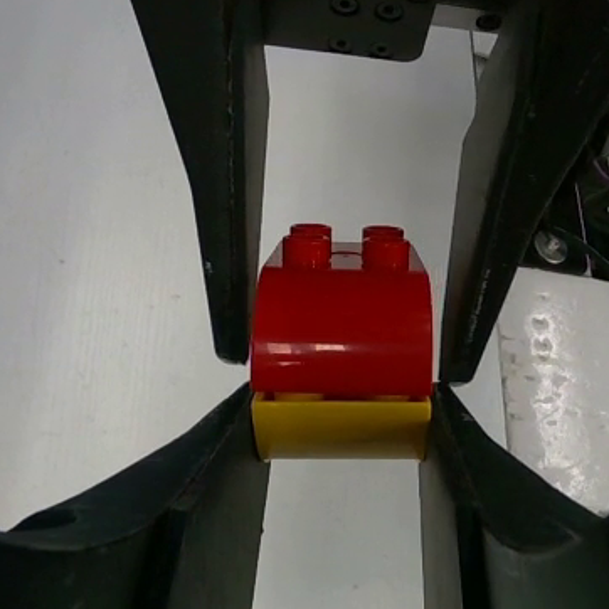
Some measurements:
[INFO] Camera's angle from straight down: 28 degrees
